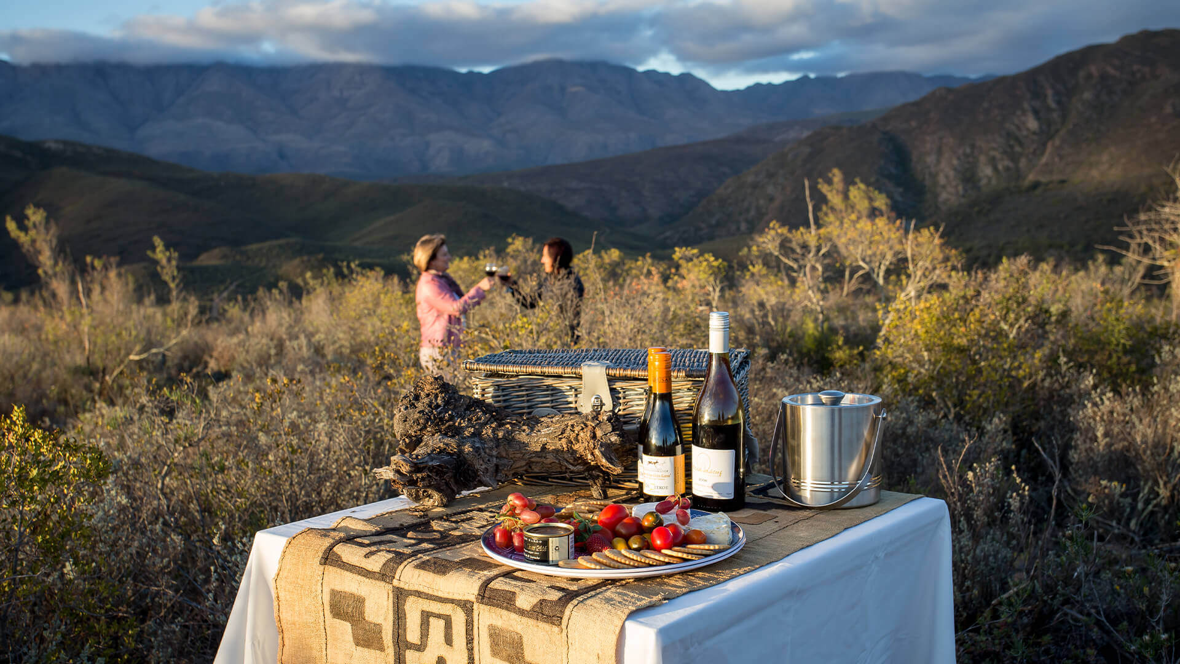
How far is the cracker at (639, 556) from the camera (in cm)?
140.4
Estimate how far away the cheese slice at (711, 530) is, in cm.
150.0
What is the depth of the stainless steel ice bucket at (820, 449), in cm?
177.0
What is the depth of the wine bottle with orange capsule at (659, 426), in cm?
178.9
